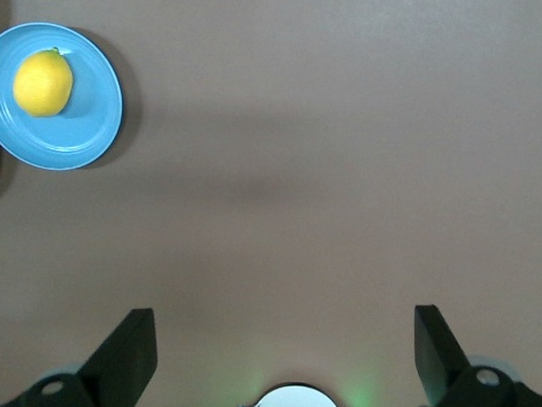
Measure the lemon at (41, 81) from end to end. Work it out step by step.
True size ≈ 7.6 cm
Edge pixels: (32, 55), (52, 114)
Apparent size = sqrt((52 - 32)^2 + (114 - 55)^2) = 62 px
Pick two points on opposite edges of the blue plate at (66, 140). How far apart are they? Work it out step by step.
True size ≈ 19.7 cm
Edge pixels: (15, 26), (83, 164)
Apparent size = sqrt((83 - 15)^2 + (164 - 26)^2) = 154 px
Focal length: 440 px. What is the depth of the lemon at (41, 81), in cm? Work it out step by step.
Depth = focal length * true size / apparent size = 440 * 7.6 / 62 = 53.9 cm
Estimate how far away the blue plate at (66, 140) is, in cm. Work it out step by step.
Depth = focal length * true size / apparent size = 440 * 19.7 / 154 = 56.3 cm
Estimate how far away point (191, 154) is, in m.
0.62
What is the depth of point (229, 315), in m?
0.67
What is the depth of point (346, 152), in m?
0.61
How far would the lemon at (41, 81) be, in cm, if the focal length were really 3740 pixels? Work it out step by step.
Depth = focal length * true size / apparent size = 3740 * 7.6 / 62 = 458.5 cm
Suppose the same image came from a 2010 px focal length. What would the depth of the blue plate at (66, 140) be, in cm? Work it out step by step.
Depth = focal length * true size / apparent size = 2010 * 19.7 / 154 = 257.1 cm
